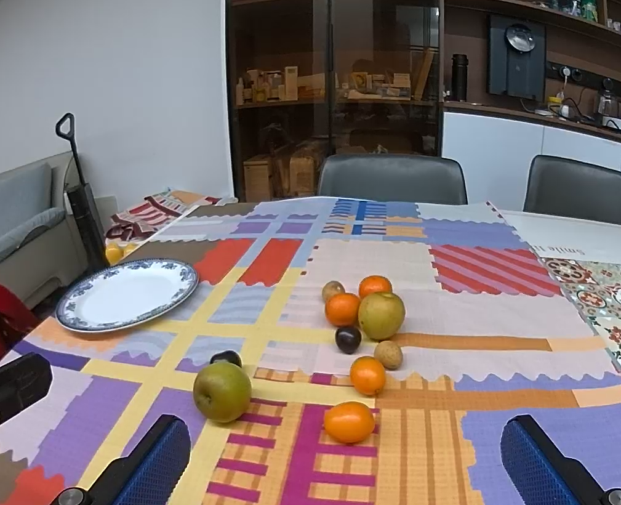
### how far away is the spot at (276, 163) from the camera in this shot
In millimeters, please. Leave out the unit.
1617

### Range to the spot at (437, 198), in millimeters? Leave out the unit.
894

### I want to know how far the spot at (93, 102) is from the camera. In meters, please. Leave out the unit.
1.821

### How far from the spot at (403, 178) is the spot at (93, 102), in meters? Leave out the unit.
1.879

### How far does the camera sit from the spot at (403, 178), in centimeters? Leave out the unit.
90.9

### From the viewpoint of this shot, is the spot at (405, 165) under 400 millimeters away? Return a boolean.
False

